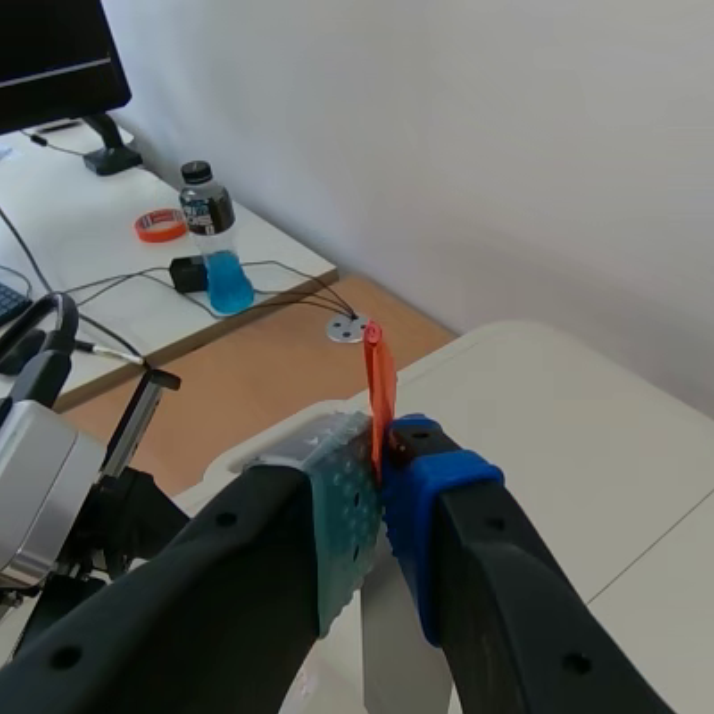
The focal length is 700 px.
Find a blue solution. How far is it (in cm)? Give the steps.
Pixel: (231, 290)
Opposite edges: (217, 252), (237, 311)
Span in the image = √((237 - 217)² + (311 - 252)²) = 62 px
True span ≈ 9.2 cm
Distance = focal length · true span / span in the image = 700 · 9.2 / 62 = 103.9 cm
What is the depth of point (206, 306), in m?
1.083
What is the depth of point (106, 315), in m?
1.074
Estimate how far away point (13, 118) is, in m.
1.179
